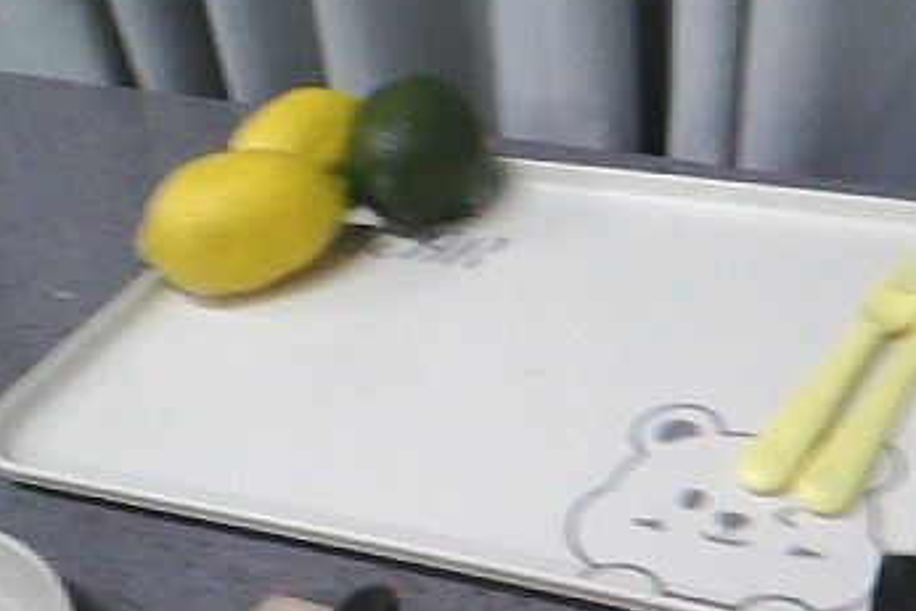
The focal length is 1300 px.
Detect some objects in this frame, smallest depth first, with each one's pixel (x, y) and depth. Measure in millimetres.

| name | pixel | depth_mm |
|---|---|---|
| yellow lemon | [221, 223] | 572 |
| yellow lemon | [313, 125] | 633 |

